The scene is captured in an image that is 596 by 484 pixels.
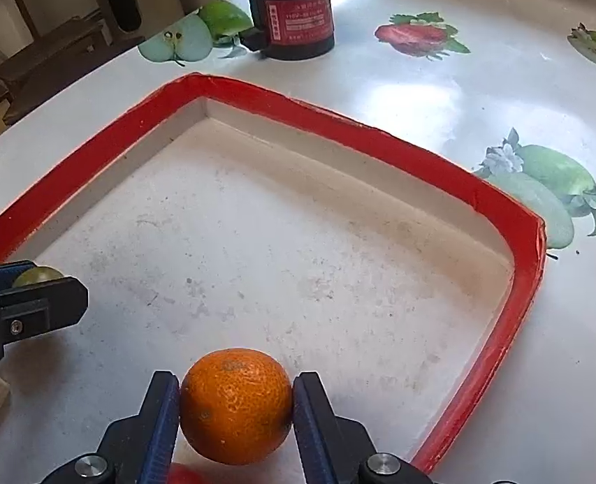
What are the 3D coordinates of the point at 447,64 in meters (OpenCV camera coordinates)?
(0.109, -0.125, 0.274)

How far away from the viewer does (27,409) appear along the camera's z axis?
0.467 ft

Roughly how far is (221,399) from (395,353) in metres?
0.069

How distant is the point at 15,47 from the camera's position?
1518mm

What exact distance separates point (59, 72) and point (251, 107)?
3.825 ft

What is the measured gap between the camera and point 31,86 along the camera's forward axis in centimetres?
105.8

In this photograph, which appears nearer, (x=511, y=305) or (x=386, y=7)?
(x=511, y=305)

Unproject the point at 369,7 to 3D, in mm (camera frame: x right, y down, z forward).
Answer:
(71, -211, 345)

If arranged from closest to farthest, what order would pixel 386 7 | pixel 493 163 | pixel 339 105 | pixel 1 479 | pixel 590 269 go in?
pixel 1 479, pixel 590 269, pixel 493 163, pixel 339 105, pixel 386 7

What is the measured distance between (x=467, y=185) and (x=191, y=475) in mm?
146

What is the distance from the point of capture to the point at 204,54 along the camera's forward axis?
30.1cm

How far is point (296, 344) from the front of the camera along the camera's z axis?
15.5 centimetres

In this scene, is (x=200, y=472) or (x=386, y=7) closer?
(x=200, y=472)

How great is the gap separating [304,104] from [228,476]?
0.161 meters

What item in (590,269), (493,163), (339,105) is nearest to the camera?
(590,269)

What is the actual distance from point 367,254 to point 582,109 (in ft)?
0.673

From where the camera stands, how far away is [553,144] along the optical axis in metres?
0.218

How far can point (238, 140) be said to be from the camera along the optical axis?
23.1cm

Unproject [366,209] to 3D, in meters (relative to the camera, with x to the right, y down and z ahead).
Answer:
(0.031, -0.015, 0.193)

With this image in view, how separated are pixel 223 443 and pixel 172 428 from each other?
0.058 feet

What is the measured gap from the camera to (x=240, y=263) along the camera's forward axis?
18.0 centimetres

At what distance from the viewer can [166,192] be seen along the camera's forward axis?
0.696 ft
